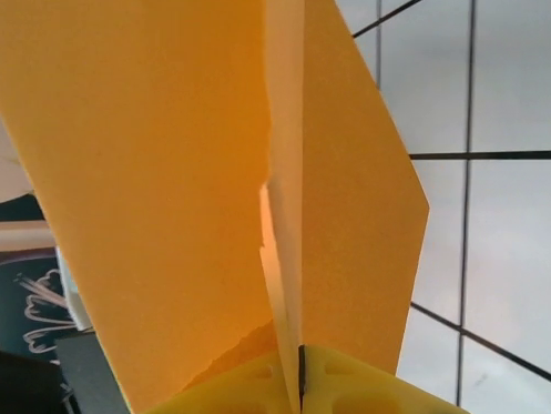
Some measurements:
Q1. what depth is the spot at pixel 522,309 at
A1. ~20.6cm

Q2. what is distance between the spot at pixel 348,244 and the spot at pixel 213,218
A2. ~3.4cm

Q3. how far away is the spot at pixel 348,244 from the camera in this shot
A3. ~10.9cm

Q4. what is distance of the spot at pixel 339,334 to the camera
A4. ~11.2cm

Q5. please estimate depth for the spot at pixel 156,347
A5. ~10.8cm

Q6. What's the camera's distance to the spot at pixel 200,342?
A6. ~10.9cm

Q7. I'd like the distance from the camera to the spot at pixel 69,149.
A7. ~9.6cm

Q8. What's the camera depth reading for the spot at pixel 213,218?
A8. ~10.1cm

